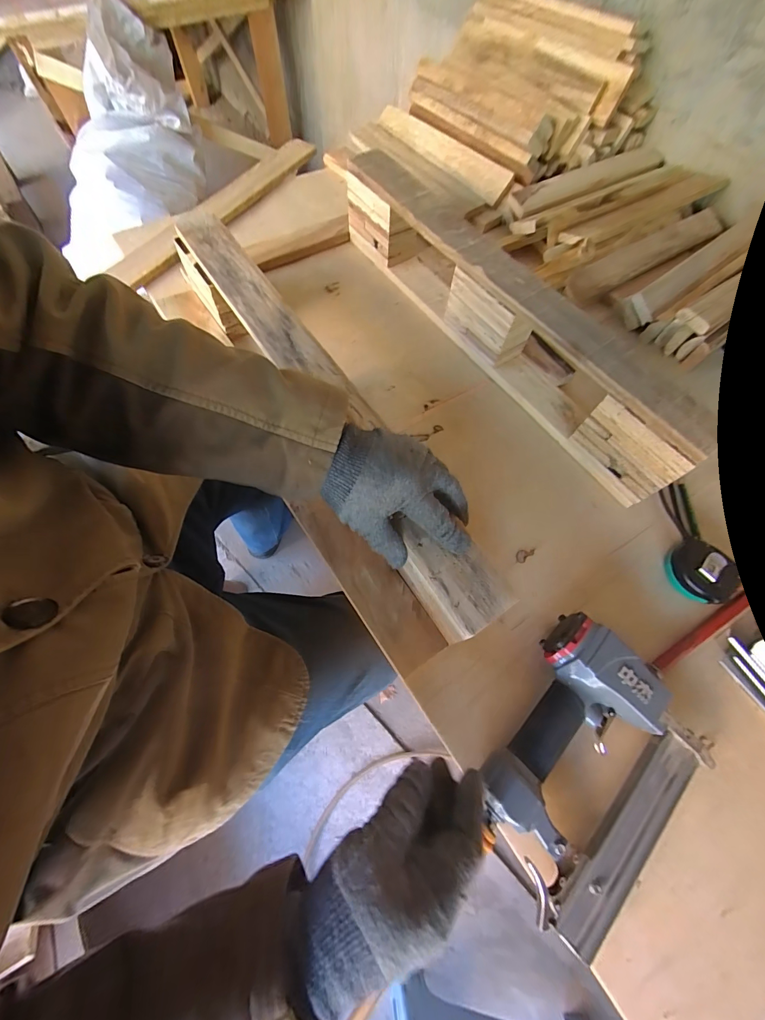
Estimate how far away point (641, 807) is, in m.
0.310
